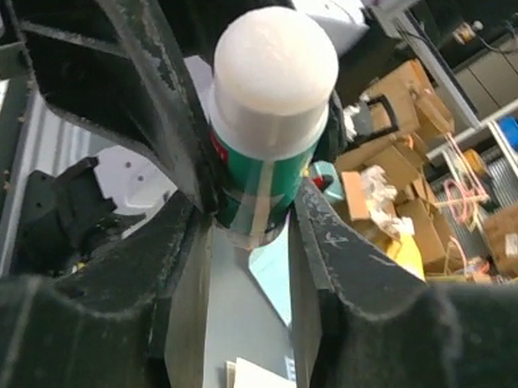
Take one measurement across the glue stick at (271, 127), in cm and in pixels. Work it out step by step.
True size ≈ 1.9 cm
Opposite edges: (208, 113), (318, 139)
Size in pixels = sqrt((318 - 208)^2 + (139 - 113)^2) = 113 px
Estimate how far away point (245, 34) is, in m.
0.09
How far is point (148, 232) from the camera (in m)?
0.10
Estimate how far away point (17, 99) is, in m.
0.74
